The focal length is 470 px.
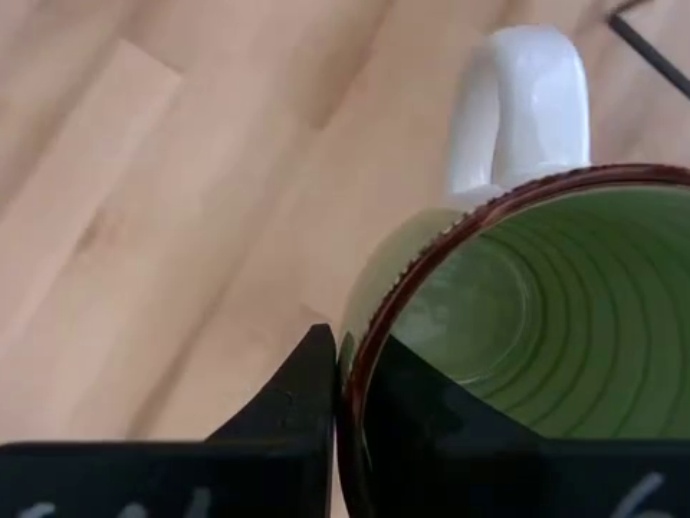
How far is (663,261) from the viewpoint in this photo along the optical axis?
113 mm

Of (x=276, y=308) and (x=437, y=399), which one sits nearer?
(x=437, y=399)

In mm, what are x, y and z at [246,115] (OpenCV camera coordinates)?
(-65, -94, 301)

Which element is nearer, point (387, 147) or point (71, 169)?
point (71, 169)

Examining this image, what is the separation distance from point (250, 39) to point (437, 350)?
0.818 ft

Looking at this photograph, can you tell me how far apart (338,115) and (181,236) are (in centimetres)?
13.5

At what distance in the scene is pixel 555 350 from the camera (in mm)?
138

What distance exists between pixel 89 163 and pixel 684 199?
0.284 m

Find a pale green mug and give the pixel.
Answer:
(539, 289)

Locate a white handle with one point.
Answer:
(523, 107)

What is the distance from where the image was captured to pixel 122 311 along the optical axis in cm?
27.8

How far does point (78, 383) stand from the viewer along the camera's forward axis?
0.270 metres

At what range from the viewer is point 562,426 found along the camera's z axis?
0.131 meters

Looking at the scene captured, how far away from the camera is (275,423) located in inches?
2.39

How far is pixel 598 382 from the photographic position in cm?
13.0

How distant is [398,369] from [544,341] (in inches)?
3.02

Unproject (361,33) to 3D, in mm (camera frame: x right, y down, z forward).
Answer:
(11, -158, 328)

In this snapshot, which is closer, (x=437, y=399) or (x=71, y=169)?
(x=437, y=399)

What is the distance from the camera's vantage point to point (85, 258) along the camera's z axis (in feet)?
0.883
